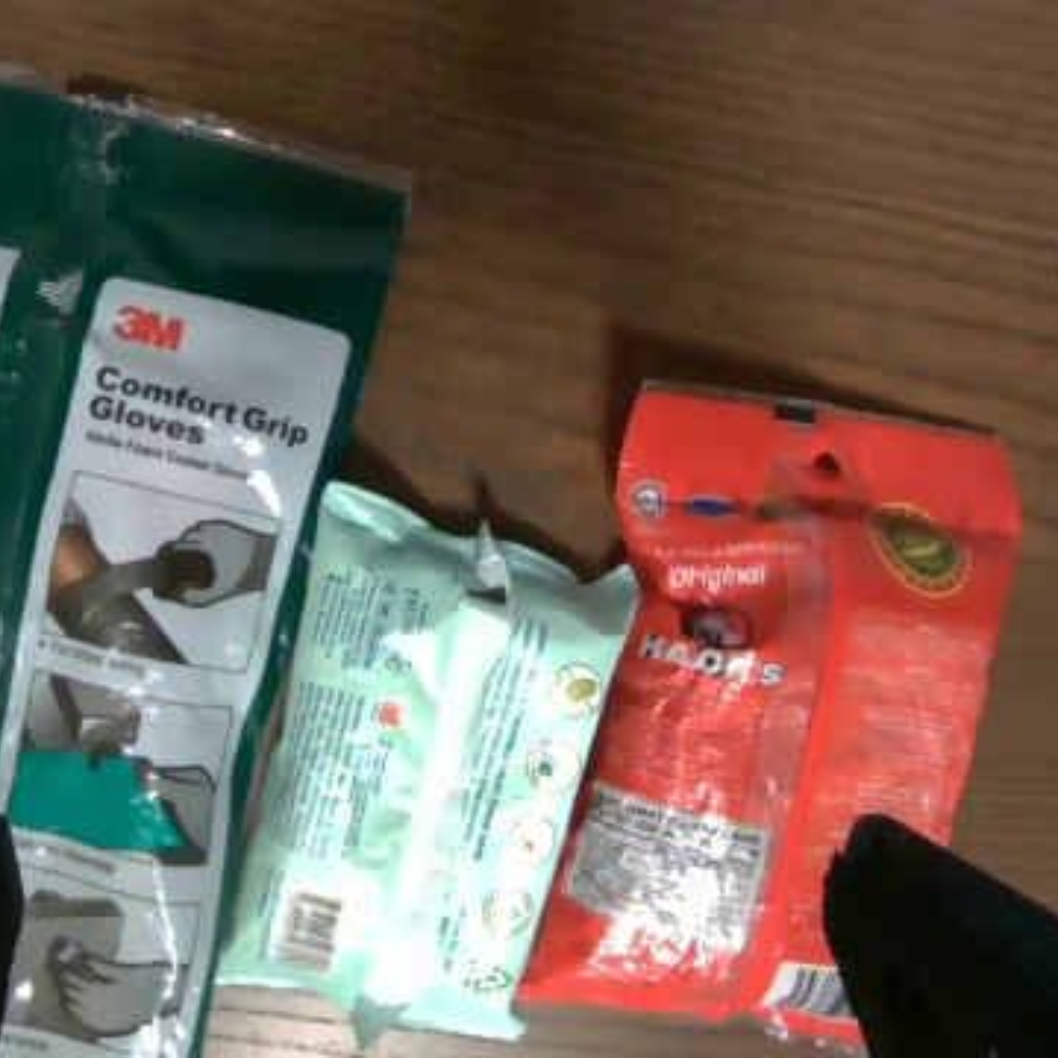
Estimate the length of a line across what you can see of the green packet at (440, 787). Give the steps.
True span ≈ 7.3 cm
Opposite edges: (277, 744), (570, 822)
Span in pixels = √((570 − 277)² + (822 − 744)²) = 303 px
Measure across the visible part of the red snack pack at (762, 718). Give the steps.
True span ≈ 8.8 cm
Opposite edges: (616, 691), (968, 757)
Span in pixels = √((968 − 616)² + (757 − 691)²) = 358 px
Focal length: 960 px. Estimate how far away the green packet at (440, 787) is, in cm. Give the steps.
Distance from the camera = focal length × true span ÷ span in pixels = 960 × 7.3 ÷ 303 = 23.1 cm
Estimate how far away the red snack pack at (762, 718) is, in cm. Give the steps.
Distance from the camera = focal length × true span ÷ span in pixels = 960 × 8.8 ÷ 358 = 23.6 cm
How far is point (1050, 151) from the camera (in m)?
0.262
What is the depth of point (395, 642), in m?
0.225
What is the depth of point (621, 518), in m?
0.234
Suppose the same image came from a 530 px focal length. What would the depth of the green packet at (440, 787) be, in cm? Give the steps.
Distance from the camera = focal length × true span ÷ span in pixels = 530 × 7.3 ÷ 303 = 12.8 cm
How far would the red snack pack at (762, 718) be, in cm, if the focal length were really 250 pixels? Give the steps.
Distance from the camera = focal length × true span ÷ span in pixels = 250 × 8.8 ÷ 358 = 6.1 cm
